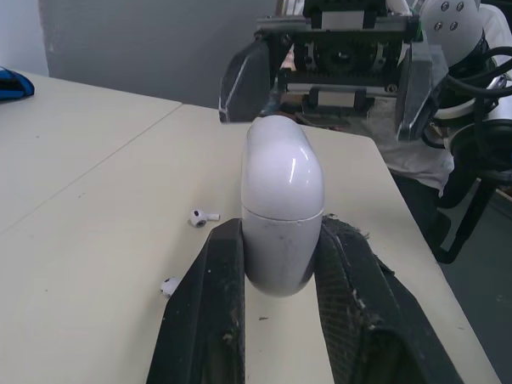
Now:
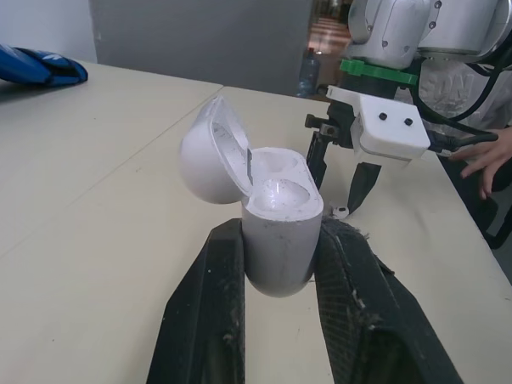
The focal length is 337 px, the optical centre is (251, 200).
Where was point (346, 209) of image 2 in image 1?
hidden
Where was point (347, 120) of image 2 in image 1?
hidden
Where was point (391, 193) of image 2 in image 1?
[349, 217]
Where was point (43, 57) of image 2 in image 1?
out of view
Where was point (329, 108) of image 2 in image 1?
moved
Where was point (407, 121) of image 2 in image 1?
moved
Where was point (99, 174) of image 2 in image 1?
[37, 200]
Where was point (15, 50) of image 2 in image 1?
out of view
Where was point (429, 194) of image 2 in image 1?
[385, 217]
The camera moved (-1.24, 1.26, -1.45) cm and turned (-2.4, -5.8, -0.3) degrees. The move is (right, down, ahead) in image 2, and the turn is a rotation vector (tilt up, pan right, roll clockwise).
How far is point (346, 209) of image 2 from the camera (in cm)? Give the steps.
In image 1: hidden, so can't triangulate
Depth by eye ≈ 33.6 cm
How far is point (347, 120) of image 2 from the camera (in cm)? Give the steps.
In image 1: hidden, so can't triangulate
Depth by eye ≈ 28.4 cm
